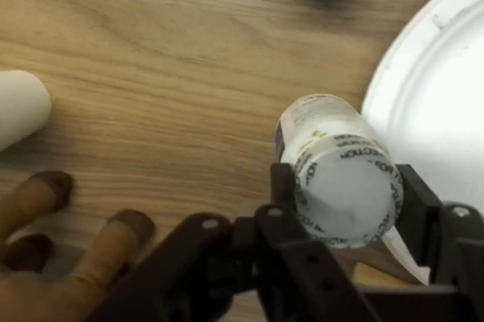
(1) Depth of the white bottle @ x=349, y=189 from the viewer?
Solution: around 15.0 cm
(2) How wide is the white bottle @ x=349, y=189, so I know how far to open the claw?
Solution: around 3.3 cm
